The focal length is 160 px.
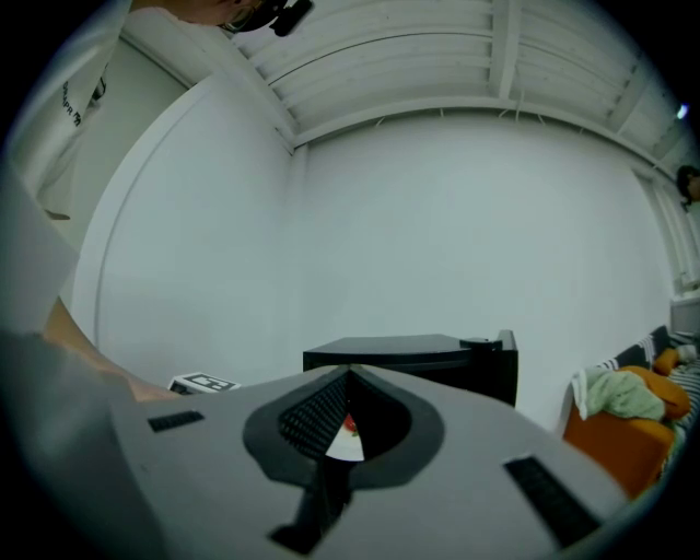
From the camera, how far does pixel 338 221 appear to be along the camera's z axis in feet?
3.588

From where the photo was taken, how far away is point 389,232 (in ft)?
3.203

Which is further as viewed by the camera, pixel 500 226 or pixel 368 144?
pixel 368 144

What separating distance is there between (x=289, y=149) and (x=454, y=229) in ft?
5.227

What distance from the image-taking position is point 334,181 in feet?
3.859

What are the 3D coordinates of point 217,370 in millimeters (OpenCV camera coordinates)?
(-675, 457, 638)

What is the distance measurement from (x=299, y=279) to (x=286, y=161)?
3.668 feet

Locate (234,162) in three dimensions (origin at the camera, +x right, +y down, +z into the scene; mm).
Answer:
(-739, -749, 791)

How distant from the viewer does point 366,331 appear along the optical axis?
2.983ft

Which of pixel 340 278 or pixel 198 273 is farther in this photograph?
pixel 340 278

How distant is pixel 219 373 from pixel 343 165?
5.331 ft

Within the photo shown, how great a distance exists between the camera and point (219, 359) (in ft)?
2.177

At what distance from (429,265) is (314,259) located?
28.37 inches

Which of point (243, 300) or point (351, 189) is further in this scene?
point (351, 189)

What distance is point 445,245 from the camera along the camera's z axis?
0.864m

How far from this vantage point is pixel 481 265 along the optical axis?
2.578 feet

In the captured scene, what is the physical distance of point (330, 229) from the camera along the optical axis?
1100mm
